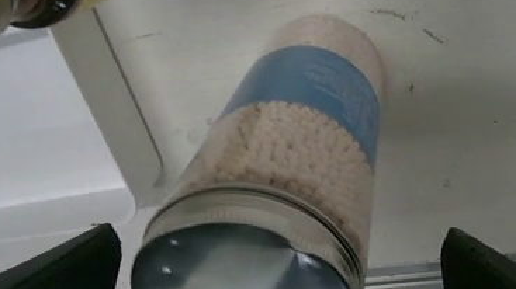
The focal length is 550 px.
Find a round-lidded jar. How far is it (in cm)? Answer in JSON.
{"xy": [250, 261], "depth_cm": 12.4}
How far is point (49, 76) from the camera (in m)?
0.275
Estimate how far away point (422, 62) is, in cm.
24.7
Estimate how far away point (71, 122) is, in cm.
28.9
